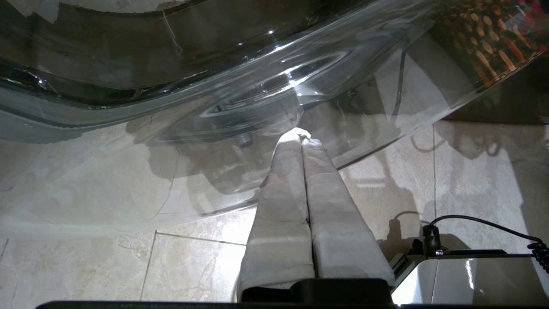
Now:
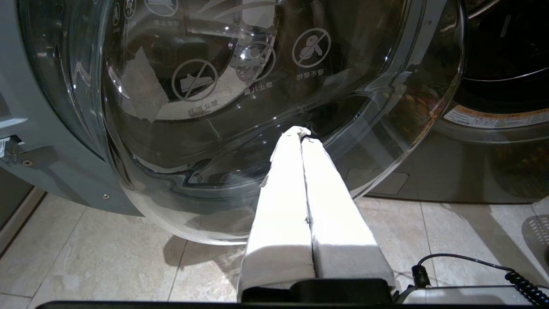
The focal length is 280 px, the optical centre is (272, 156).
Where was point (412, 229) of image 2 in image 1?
[420, 150]
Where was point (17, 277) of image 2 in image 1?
out of view
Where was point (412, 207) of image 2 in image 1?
[424, 125]
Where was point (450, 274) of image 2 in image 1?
[450, 197]
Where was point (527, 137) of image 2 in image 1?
out of view
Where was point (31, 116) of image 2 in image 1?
out of view
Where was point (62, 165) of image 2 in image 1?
out of view
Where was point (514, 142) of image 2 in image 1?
out of view
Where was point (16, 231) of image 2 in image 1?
out of view
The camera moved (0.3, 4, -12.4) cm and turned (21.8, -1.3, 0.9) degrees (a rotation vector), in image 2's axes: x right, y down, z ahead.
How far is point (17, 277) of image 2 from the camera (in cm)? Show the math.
In image 1: out of view, so can't triangulate
Depth by eye: about 77.2 cm
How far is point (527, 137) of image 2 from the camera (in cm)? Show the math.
In image 1: out of view, so can't triangulate
Depth by eye: about 60.5 cm
